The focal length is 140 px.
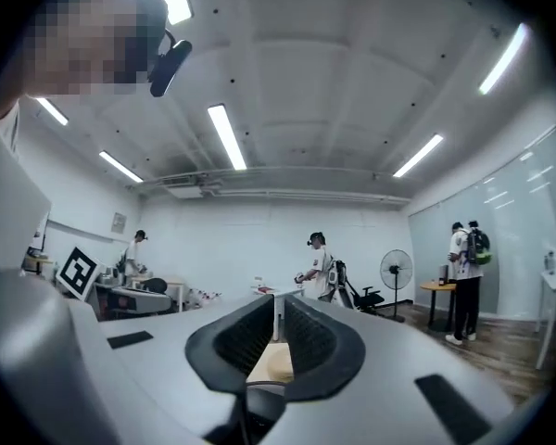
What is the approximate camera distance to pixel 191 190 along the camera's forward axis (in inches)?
126.53

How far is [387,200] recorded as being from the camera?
309.0 cm

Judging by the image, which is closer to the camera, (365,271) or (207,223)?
(365,271)

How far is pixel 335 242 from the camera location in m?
3.276

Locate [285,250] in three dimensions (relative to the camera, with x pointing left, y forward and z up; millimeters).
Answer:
(-187, 3238, -670)

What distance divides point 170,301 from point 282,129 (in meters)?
3.253

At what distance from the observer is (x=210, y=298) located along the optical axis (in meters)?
2.501

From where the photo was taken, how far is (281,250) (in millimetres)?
3240

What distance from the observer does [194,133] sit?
2.349 meters

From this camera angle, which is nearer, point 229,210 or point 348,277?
point 348,277

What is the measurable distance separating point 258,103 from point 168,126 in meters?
1.833

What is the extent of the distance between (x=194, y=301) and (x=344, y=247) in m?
3.831

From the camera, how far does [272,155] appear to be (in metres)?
3.389

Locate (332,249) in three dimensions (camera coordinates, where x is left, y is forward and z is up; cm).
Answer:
(-132.3, 322.0, -66.4)

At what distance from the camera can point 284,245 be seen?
3281 mm

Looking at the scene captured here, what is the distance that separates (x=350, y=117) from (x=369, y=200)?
2035 mm

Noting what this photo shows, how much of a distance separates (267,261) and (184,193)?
2864mm

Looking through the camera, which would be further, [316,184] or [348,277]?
[316,184]

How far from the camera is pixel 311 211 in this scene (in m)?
3.559

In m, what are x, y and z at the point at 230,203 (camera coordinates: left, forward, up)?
(1.307, 3.690, 0.525)

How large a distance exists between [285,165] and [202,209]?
8.742 ft
